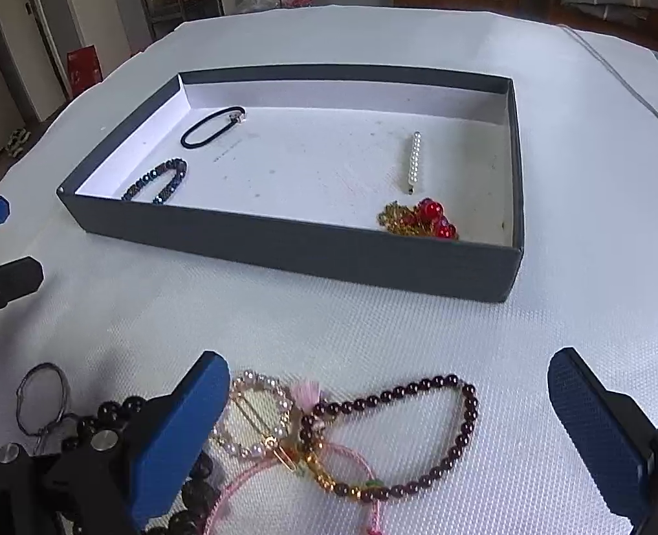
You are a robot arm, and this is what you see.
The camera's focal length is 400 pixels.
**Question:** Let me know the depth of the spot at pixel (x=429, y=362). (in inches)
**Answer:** 6.6in

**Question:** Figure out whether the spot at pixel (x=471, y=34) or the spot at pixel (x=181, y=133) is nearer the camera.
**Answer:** The spot at pixel (x=181, y=133)

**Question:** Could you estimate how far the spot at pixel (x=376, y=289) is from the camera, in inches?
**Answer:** 7.7in

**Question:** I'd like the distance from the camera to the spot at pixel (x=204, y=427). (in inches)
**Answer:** 3.7in

